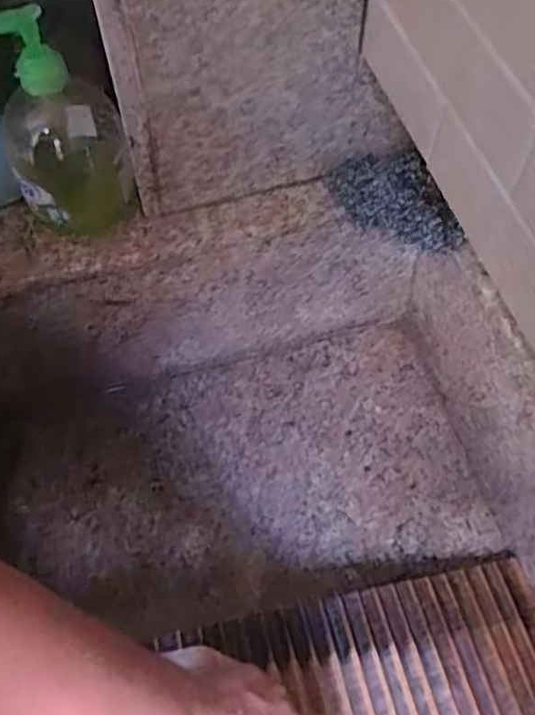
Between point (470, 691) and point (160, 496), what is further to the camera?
point (160, 496)

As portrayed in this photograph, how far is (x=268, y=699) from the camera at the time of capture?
0.417 metres

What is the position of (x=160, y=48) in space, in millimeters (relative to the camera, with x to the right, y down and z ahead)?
(-68, -197, 416)

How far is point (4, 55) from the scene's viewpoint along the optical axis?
0.427 m

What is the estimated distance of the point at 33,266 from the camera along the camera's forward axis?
0.508m

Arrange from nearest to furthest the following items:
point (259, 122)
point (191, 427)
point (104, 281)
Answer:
1. point (259, 122)
2. point (104, 281)
3. point (191, 427)

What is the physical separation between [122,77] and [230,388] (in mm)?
357

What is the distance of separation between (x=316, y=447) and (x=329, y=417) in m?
0.036

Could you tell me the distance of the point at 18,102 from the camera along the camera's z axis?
0.467 m

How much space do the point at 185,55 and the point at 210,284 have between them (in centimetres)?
21.6

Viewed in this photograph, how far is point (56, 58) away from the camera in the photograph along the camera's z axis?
1.423 ft

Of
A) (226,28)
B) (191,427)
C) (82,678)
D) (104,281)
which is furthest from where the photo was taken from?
(191,427)

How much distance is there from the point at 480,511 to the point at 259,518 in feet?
0.680

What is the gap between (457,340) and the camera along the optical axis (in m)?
0.615

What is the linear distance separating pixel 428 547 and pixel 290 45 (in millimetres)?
444

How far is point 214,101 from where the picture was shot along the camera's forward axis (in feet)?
1.508

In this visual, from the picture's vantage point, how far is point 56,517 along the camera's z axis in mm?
639

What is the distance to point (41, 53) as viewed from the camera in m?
0.428

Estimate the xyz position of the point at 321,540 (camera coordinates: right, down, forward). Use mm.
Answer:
(49, 167, 625)

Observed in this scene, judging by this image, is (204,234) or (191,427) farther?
(191,427)

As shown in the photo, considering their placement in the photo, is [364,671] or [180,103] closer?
[180,103]

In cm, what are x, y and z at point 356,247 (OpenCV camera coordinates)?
(8.2, -10.1, 61.4)

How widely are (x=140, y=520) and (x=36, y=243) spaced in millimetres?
279
